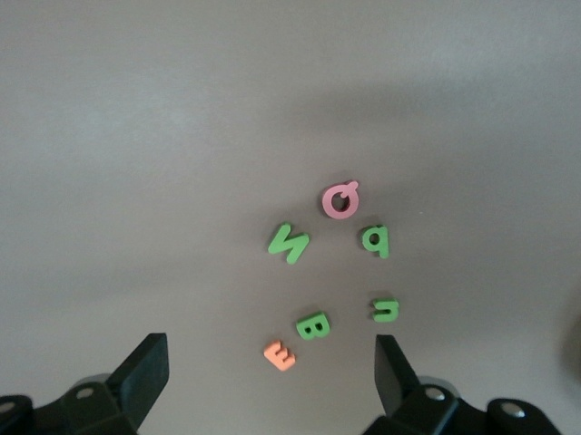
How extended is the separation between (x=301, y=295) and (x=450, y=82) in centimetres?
24.1

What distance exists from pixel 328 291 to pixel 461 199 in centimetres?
15.7

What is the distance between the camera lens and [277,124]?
0.308m

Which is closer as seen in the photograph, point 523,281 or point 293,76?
point 293,76

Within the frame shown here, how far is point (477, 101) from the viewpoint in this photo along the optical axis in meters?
0.309

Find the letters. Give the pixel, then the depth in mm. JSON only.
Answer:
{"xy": [290, 243], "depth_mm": 333}

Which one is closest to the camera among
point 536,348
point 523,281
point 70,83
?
point 70,83

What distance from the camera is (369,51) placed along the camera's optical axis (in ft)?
0.963

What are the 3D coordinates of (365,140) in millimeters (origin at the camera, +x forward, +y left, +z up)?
(315, -64, 73)

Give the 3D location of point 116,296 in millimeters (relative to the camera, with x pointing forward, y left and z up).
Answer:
(348, 176, -75)

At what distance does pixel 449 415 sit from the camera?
9.5cm

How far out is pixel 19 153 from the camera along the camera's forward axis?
0.998 ft

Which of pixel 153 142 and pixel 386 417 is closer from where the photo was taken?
pixel 386 417

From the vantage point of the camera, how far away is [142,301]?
0.351 m

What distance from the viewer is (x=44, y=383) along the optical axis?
374 mm

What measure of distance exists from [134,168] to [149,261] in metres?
0.090

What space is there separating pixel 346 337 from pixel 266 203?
0.555 feet

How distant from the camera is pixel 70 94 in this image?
292 mm
